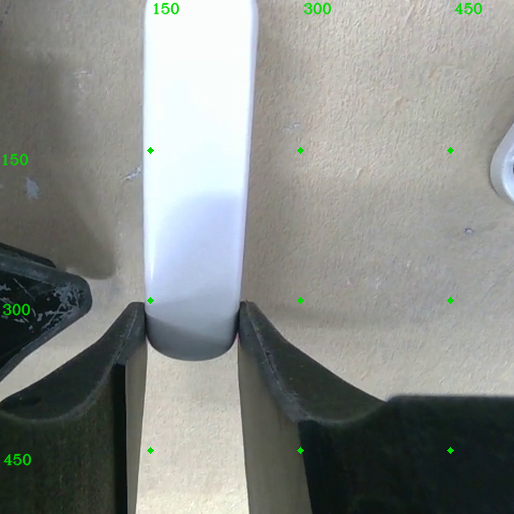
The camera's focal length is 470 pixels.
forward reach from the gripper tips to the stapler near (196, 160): 0.5 inches
